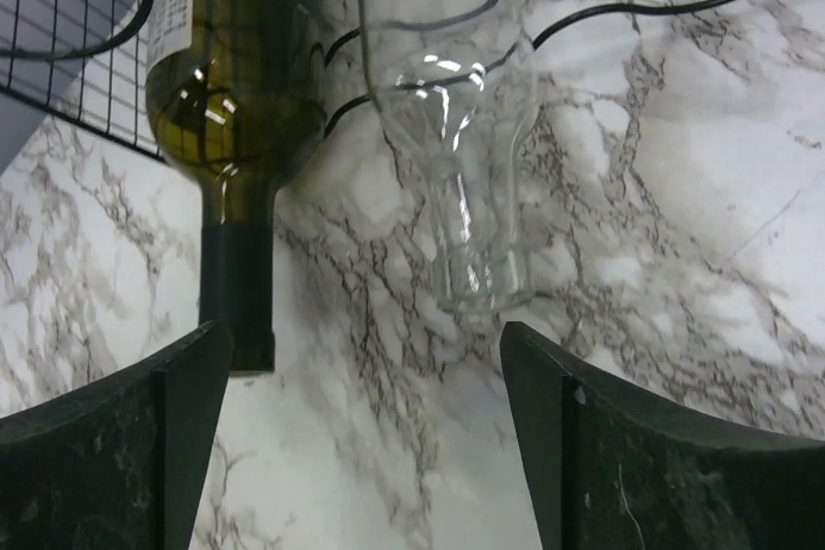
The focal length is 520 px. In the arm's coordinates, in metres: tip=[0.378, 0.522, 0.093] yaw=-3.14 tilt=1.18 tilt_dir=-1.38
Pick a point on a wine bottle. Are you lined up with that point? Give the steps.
Wine bottle: pixel (233, 106)
Going straight down, the gripper lands at: (446, 355)
Offset right in the picture: about -0.057 m
Offset up in the picture: about 0.090 m
Picture right, in the arm's axes = (cos(yaw), sin(yaw)) = (cos(-3.14), sin(-3.14)) = (-1.000, -0.002)
Picture up, in the arm's axes = (-sin(yaw), cos(yaw)) = (0.002, -1.000)
Move = offset right * picture right + offset up * picture up = -0.057 * (-1.000, -0.002) + 0.090 * (0.002, -1.000) = (0.057, -0.090) m
Goal = tip + move = (0.378, 0.522) + (0.057, -0.090) = (0.435, 0.432) m
Distance to move = sqrt(0.057^2 + (-0.090)^2) = 0.107 m
Lined up (within 0.02 m)? 0.107 >= 0.02, so no
